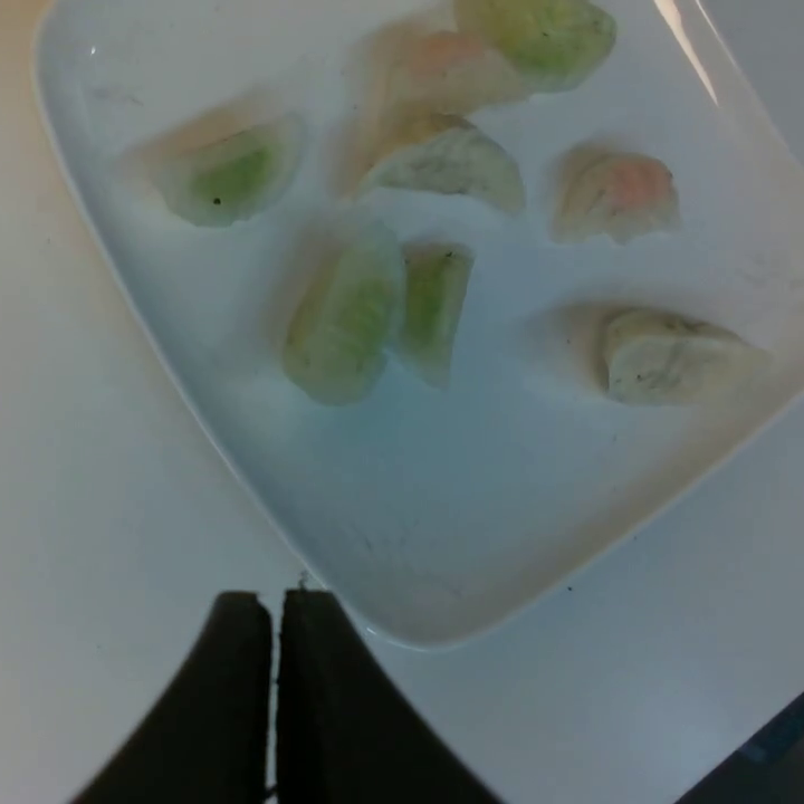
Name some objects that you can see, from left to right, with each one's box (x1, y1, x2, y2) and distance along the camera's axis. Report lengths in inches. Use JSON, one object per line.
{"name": "white dumpling", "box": [361, 115, 525, 216], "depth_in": 12.3}
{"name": "white dumpling", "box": [387, 31, 528, 115], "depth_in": 12.6}
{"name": "white dumpling", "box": [552, 153, 680, 245], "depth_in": 13.2}
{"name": "white dumpling", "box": [604, 309, 769, 405], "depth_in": 12.9}

